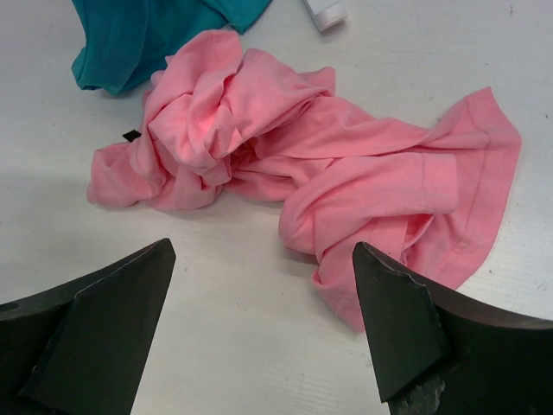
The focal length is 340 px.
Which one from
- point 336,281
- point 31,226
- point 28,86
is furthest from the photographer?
point 28,86

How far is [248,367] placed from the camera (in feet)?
0.904

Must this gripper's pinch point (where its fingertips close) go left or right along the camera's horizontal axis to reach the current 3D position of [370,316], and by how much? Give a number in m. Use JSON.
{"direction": "right", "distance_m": 0.042}

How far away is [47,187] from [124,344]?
1.198 ft

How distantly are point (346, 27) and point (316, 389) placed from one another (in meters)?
0.346

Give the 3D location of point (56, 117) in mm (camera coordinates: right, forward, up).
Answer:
(-276, 419, 120)

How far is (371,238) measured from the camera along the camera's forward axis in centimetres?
23.5

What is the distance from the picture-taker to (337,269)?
9.58 inches

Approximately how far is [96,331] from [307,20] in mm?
377

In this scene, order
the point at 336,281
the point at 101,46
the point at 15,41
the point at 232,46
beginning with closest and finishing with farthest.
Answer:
the point at 336,281 < the point at 232,46 < the point at 101,46 < the point at 15,41

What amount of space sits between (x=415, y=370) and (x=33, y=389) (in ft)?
0.290

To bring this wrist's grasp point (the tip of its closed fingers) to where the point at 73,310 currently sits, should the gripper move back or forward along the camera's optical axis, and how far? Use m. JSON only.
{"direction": "back", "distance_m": 0.072}

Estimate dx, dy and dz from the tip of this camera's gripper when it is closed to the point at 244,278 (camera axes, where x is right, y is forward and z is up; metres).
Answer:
(-0.022, 0.149, -0.042)

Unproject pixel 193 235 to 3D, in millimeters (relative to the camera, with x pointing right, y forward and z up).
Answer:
(-80, 324, -22)

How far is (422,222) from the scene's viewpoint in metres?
0.240

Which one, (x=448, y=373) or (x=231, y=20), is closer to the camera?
(x=448, y=373)

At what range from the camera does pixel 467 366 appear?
65mm

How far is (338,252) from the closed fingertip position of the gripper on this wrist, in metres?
0.105

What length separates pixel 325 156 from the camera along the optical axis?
0.858 ft

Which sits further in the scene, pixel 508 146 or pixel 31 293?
pixel 31 293

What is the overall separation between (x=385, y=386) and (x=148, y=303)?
0.088m

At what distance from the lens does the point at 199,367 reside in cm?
28.5

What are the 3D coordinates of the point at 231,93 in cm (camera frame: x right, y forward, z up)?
(-3.3, 24.6, 8.7)

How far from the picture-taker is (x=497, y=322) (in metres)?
0.066

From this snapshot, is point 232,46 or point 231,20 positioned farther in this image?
point 231,20

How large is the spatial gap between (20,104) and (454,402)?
0.561 m

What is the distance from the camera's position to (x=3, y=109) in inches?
17.66
